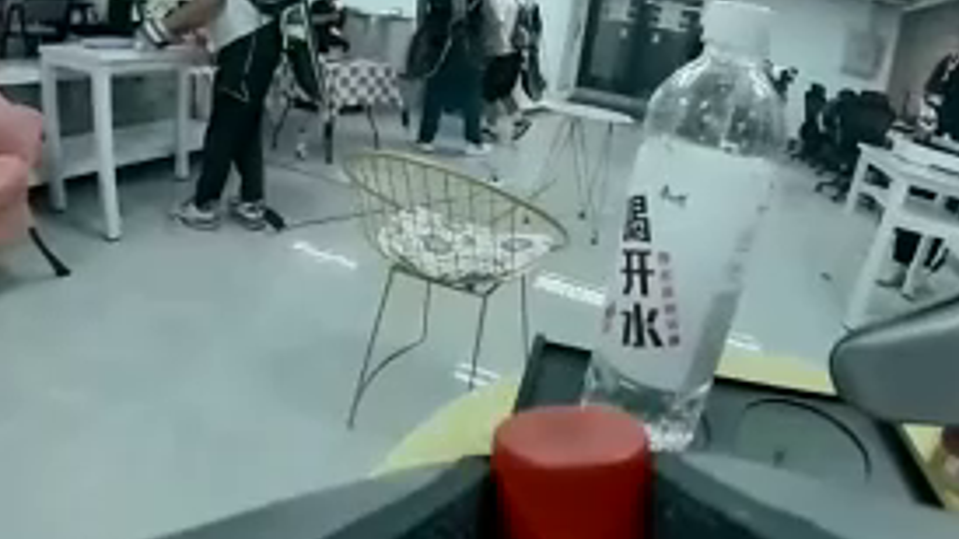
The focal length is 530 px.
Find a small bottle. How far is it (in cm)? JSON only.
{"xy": [705, 169], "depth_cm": 20.2}
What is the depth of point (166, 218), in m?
2.12
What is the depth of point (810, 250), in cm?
334.4
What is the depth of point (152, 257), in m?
1.81
